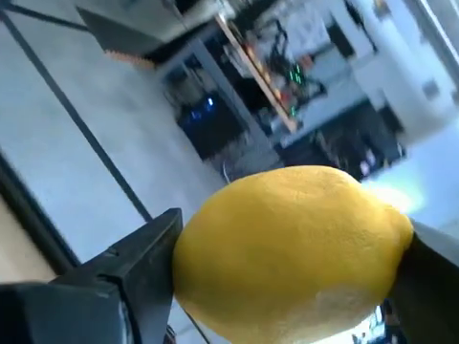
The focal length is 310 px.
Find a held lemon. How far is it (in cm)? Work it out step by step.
Position in the image: (290, 253)
Edges: (206, 201), (368, 313)
Size in pixels = sqrt((368 - 206)^2 + (313 - 201)^2) = 197 px
Physical size: about 5.3 cm
Depth = focal length * physical size / size in pixels = 310 * 5.3 / 197 = 8.3 cm
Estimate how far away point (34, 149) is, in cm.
144.0
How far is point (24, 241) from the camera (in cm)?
34.5
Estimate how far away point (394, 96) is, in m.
2.944
